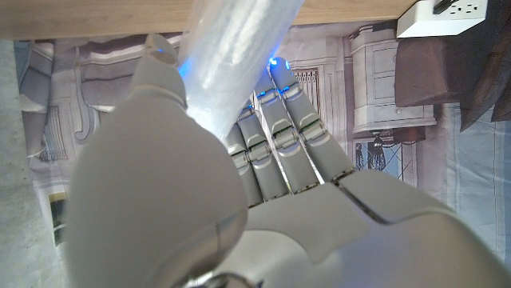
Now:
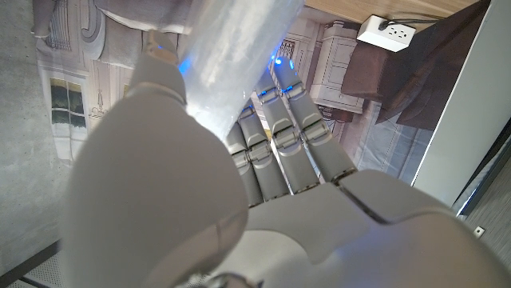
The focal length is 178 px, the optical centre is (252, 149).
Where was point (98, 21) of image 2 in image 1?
[91, 119]
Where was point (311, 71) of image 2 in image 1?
[349, 93]
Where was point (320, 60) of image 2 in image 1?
[356, 77]
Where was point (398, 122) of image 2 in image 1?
[493, 119]
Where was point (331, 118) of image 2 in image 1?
[395, 141]
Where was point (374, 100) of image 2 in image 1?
[448, 102]
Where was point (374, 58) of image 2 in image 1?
[427, 52]
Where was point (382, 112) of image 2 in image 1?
[465, 113]
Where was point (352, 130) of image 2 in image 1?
[430, 150]
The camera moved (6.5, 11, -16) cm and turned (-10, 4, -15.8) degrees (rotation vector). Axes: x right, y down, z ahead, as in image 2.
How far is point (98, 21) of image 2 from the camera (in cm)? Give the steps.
Same point in image 1: (91, 119)
Lens distortion: small, but non-square pixels can throw off triangulation
Estimated depth ≈ 72.5 cm
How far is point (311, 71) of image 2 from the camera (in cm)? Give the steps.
Same point in image 1: (349, 93)
Lens distortion: small, but non-square pixels can throw off triangulation
Estimated depth ≈ 67.4 cm
